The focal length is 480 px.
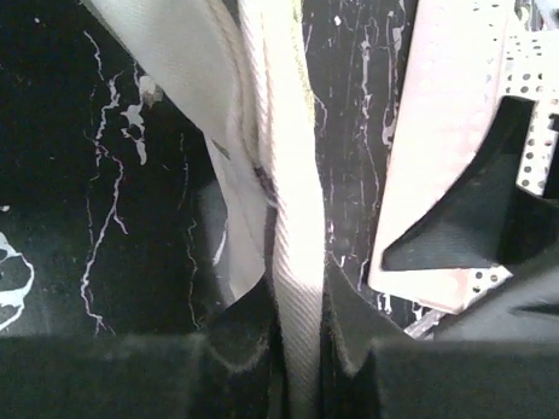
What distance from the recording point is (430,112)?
1.127 ft

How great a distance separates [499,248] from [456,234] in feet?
0.097

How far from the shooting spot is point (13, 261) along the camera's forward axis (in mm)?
183

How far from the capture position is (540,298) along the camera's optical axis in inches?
7.26

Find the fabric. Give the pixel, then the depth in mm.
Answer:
(293, 268), 97 mm

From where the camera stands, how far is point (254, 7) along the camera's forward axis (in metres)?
0.096

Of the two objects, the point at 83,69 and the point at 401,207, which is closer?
the point at 83,69

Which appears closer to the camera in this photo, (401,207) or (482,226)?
(482,226)

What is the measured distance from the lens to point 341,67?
317 mm

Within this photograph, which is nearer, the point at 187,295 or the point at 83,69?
the point at 83,69

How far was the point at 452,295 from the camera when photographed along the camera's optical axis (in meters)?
0.313

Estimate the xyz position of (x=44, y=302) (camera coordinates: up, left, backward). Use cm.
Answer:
(-3.7, 9.3, -19.3)

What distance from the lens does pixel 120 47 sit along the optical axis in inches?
8.02

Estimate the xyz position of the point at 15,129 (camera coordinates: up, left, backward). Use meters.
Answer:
(0.029, 0.097, -0.178)

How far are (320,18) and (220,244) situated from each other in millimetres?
157

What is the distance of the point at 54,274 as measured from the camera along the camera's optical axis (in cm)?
19.5

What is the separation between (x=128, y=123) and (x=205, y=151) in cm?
4.4

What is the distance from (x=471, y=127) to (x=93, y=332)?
0.261m
